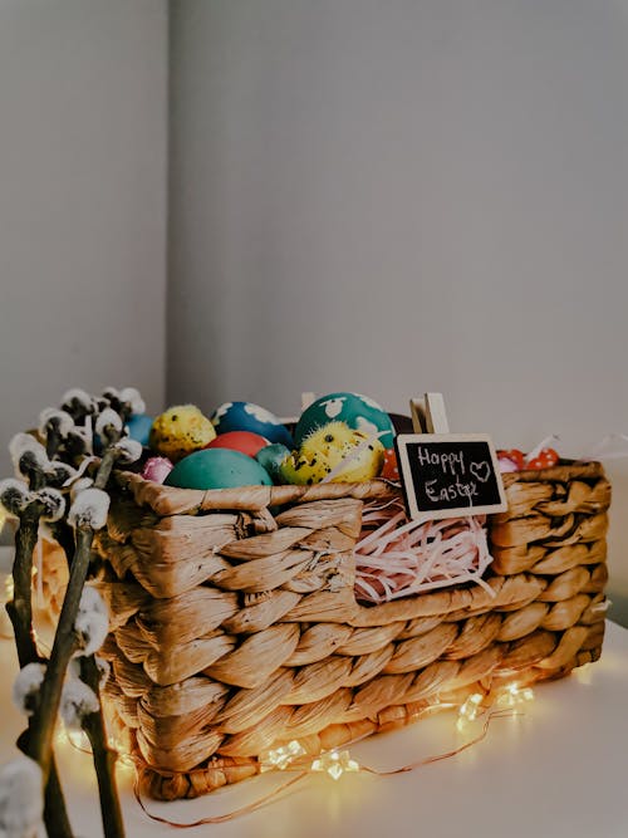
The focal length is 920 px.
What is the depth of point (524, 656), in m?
0.55
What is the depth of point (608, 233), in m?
0.66
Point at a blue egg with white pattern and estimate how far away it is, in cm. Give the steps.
Pixel: (348, 415)
Opposite edges: (302, 413), (391, 420)
Size in pixels = √((391 - 302)² + (420 - 413)²) = 89 px
Physical size ≈ 5.6 cm
Depth = focal length × physical size / size in pixels = 920 × 5.6 / 89 = 57.9 cm
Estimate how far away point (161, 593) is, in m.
0.42
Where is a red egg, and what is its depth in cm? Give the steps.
Pixel: (239, 442)
Opposite edges: (209, 442), (268, 442)
Size in pixels = 268 - 209 = 59 px
Physical size ≈ 3.8 cm
Depth = focal length × physical size / size in pixels = 920 × 3.8 / 59 = 59.3 cm
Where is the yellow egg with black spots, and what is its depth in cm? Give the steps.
Pixel: (334, 456)
Opposite edges: (281, 465), (383, 449)
Size in pixels = √((383 - 281)² + (465 - 449)²) = 103 px
Physical size ≈ 5.8 cm
Depth = focal length × physical size / size in pixels = 920 × 5.8 / 103 = 51.8 cm
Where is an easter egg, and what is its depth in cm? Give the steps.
Pixel: (217, 470)
Opposite edges: (170, 473), (265, 470)
Size in pixels = √((265 - 170)² + (473 - 470)²) = 95 px
Physical size ≈ 5.2 cm
Depth = focal length × physical size / size in pixels = 920 × 5.2 / 95 = 50.4 cm
